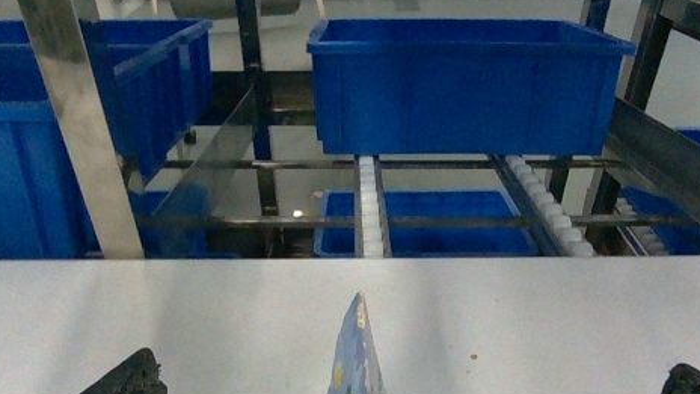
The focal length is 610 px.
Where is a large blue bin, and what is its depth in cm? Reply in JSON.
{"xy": [403, 85], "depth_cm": 87.4}
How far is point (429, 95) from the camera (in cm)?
88.2
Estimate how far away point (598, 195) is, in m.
1.265
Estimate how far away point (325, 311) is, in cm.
47.9
